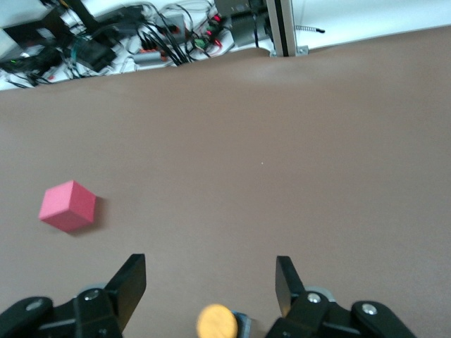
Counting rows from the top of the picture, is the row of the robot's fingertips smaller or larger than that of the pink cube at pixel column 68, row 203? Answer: Larger
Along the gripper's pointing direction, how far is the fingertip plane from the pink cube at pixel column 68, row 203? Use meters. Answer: About 0.278 meters
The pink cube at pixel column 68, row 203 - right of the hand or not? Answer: No
